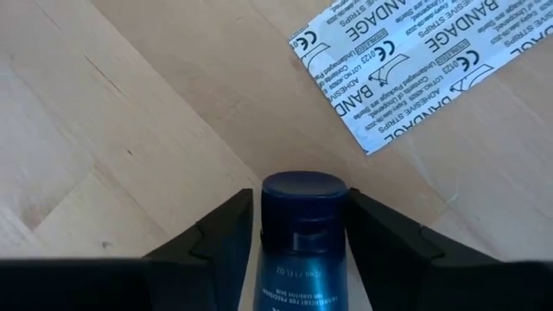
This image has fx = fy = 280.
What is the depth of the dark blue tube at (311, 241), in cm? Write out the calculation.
Physical size ≈ 2.8 cm
Opposite edges: (261, 241), (345, 241)
Size in the image = 345 − 261 = 84 px
Distance = focal length × physical size / size in the image = 280 × 2.8 / 84 = 9.3 cm
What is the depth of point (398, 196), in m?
0.110
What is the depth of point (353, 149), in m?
0.111
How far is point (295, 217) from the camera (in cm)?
8.8
